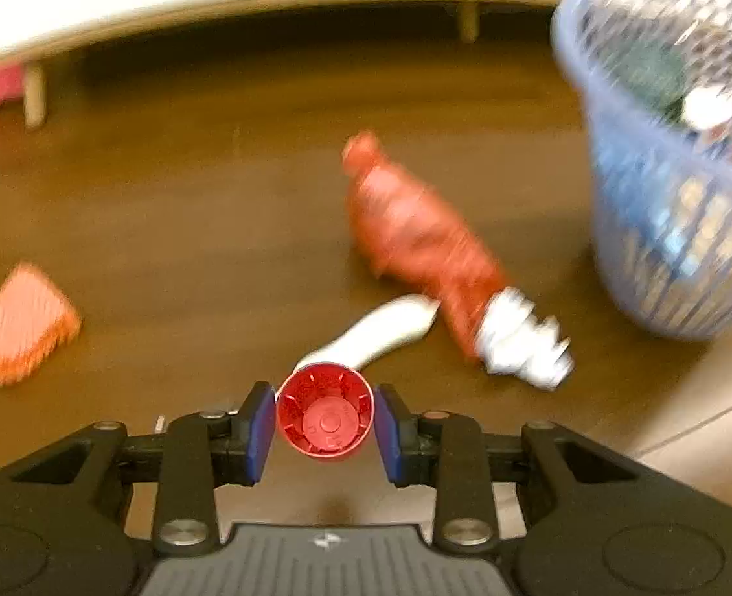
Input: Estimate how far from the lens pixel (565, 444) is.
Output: 8.8 cm
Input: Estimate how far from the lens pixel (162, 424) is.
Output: 27.5 cm
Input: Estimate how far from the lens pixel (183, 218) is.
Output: 40.2 cm
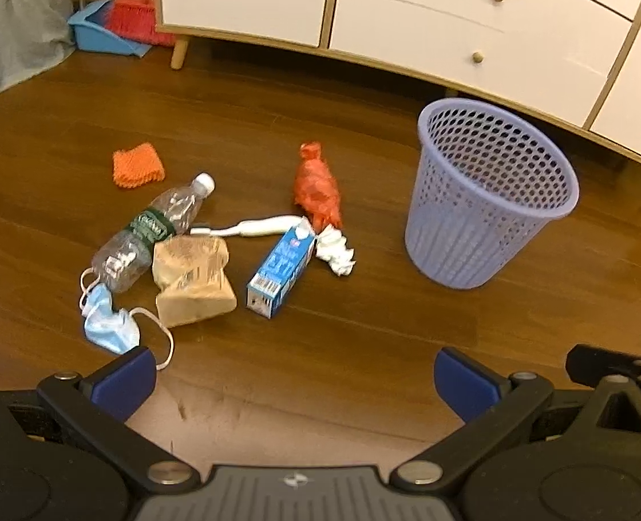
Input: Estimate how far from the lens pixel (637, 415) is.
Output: 6.9 cm
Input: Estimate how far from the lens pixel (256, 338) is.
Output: 54.1 cm
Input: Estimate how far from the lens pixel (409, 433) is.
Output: 49.3 cm
